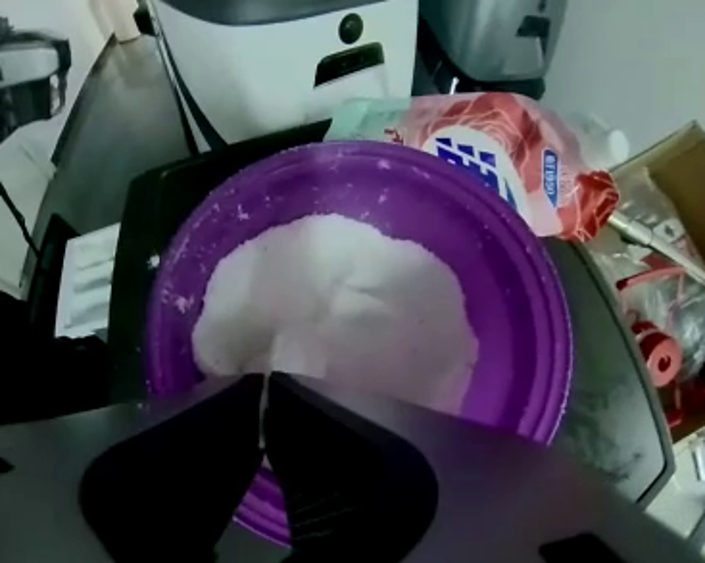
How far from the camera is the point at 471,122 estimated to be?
0.203 m

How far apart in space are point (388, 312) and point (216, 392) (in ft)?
0.387

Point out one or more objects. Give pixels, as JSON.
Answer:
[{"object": "open cardboard box", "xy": [702, 221]}, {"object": "purple bowl", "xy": [531, 321]}]

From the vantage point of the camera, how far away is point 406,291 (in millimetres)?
185

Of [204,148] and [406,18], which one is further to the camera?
[204,148]

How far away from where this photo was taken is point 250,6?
0.284 meters

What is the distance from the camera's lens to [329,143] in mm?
136

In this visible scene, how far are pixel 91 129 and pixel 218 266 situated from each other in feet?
8.742

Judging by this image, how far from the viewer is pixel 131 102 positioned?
163.3 cm

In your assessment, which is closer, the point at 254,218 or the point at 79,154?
the point at 254,218

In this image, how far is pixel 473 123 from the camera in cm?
20.4

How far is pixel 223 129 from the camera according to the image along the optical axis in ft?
1.605

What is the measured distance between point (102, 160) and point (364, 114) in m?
2.107

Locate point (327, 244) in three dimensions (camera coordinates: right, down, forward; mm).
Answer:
(-15, -23, 180)

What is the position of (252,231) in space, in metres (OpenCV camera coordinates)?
(-0.056, -0.028, 0.155)

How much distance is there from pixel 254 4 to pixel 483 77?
0.755 m

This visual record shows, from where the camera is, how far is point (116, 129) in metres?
1.488

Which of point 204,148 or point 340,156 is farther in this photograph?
point 204,148
